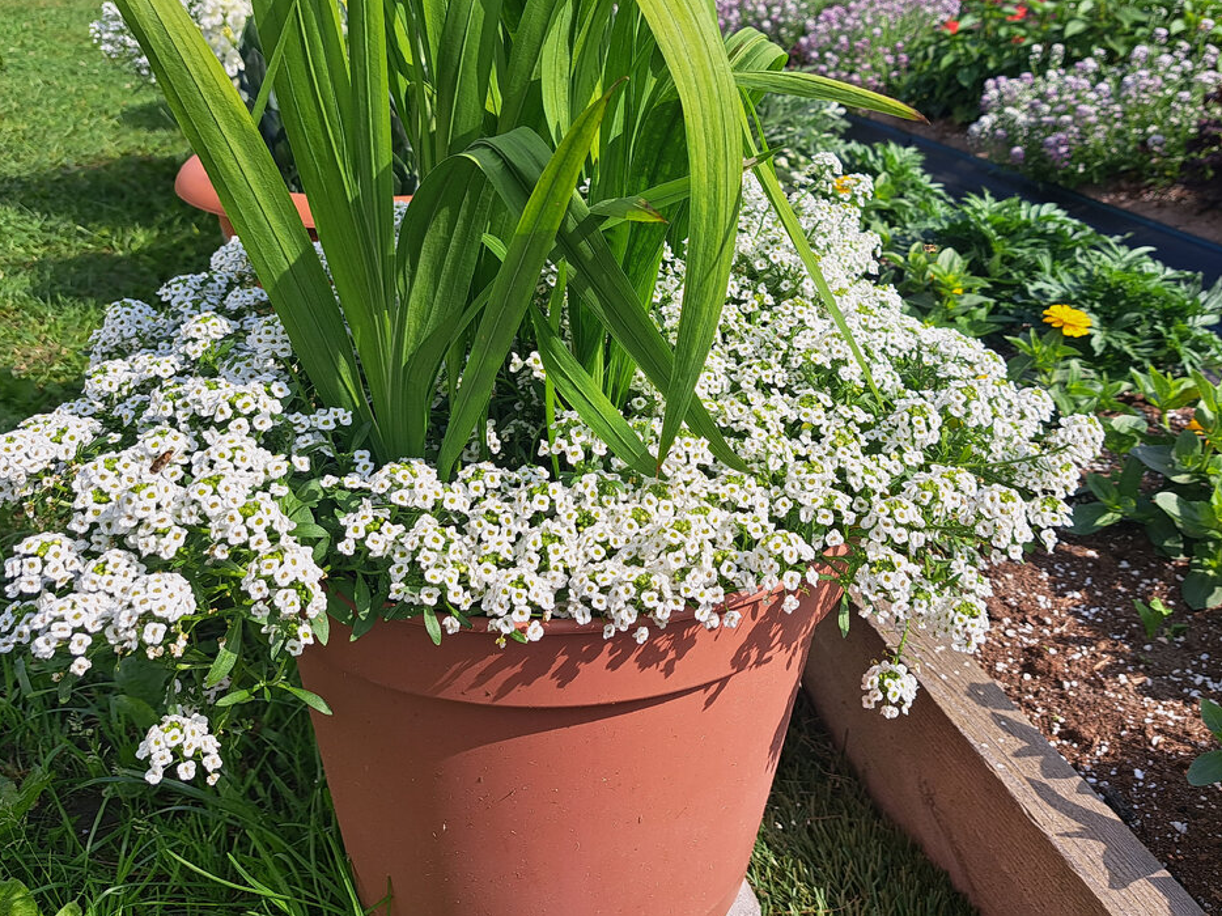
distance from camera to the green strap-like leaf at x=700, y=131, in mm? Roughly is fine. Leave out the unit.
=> 780
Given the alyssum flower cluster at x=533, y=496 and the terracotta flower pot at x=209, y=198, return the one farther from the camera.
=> terracotta flower pot
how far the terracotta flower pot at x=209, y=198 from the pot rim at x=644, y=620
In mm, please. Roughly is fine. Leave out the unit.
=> 1036
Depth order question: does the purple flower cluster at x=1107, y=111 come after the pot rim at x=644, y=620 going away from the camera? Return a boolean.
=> True
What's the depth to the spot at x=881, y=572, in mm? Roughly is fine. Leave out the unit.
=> 973
